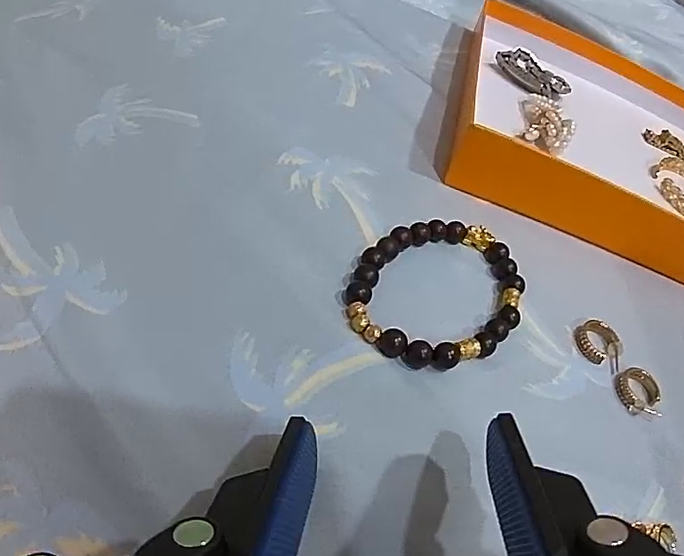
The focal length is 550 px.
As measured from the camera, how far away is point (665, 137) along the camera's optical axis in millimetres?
315

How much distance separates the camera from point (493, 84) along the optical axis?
0.303 meters

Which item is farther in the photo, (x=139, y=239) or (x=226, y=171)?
(x=226, y=171)

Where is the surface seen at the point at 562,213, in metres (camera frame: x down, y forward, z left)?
(-0.027, 0.213, -0.091)

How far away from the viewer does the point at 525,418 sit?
15.1 centimetres

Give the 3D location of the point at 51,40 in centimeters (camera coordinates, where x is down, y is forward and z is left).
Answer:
(-11.7, 22.7, 14.8)

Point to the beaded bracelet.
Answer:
[437, 298]

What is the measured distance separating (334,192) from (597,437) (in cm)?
12.4

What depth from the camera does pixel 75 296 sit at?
0.461 feet

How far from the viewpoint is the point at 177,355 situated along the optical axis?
13.8 cm

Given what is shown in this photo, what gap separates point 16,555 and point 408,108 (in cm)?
23.8

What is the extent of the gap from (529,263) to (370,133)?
0.088 meters

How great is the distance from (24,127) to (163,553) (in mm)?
175

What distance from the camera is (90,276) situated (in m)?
0.146

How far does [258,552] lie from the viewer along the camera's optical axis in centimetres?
7.6

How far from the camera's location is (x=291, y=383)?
0.464 feet

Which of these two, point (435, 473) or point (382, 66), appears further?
point (382, 66)

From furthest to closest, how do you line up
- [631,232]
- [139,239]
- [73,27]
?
[73,27]
[631,232]
[139,239]
